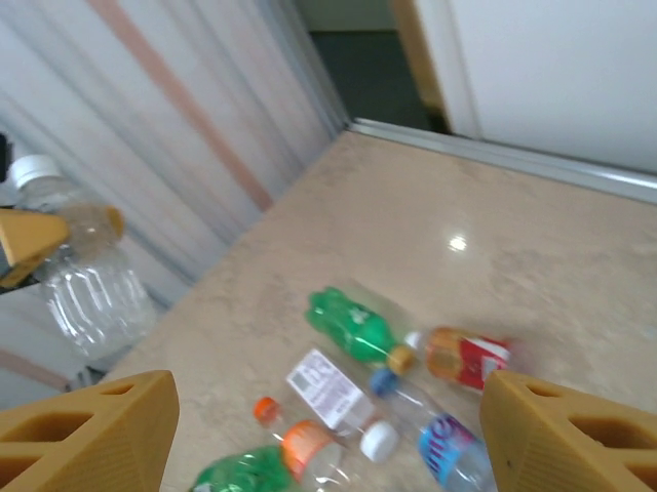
Distance of the green bottle @ 354,327 from the lens? Use a full sentence.
Answer:
Relative to the camera, the green bottle @ 354,327 sits at a depth of 48.4 centimeters.
Can you estimate how wide the white cap @ 380,440 actually is? Use a full sentence.
Answer:
Measured across, the white cap @ 380,440 comes to 3.9 centimeters.
Tell me how wide the blue cap @ 384,381 is. Use a full sentence.
Answer:
In reality, the blue cap @ 384,381 is 3.0 centimeters wide.
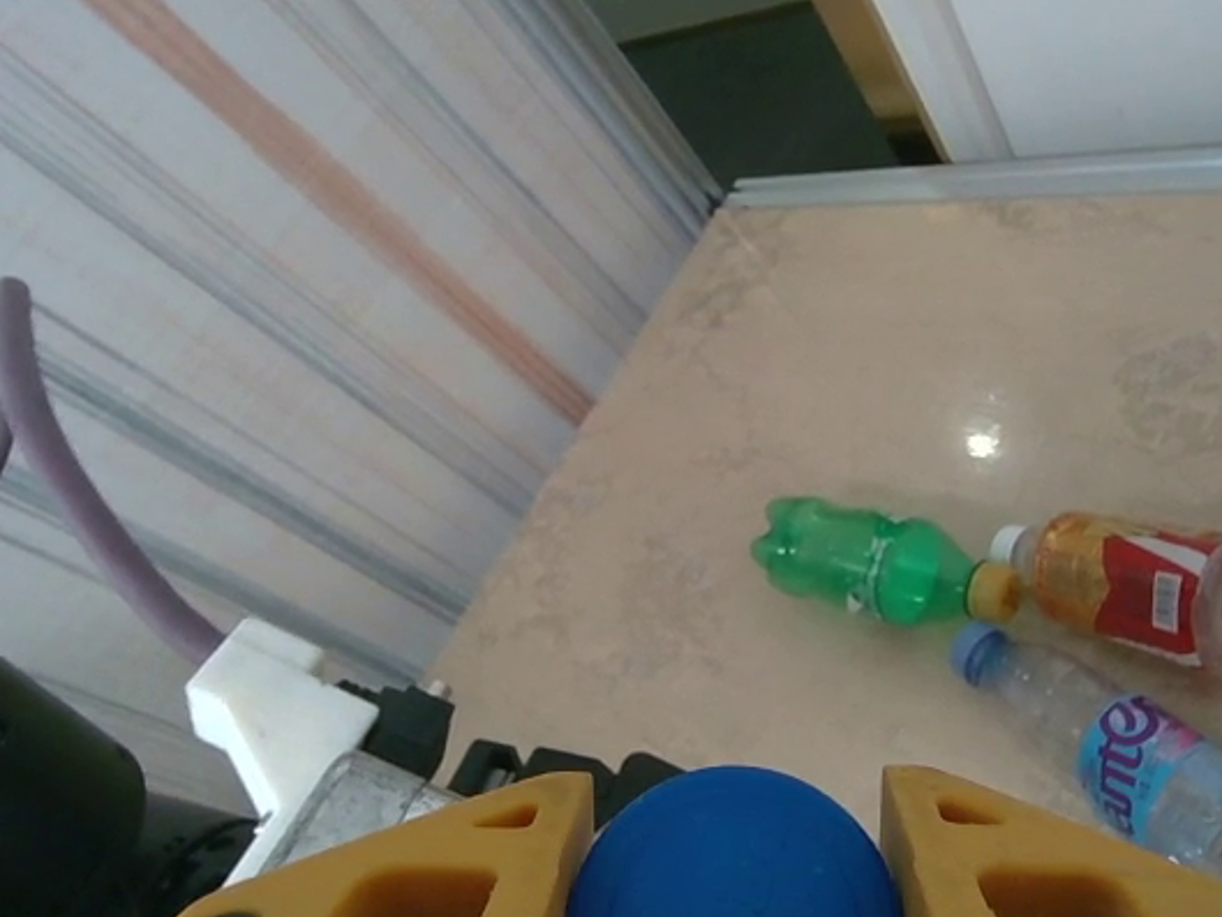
Distance of the green bottle @ 885,569 from the lens? Use a full sentence.
Answer:
Relative to the camera, the green bottle @ 885,569 sits at a depth of 49.0 centimeters.
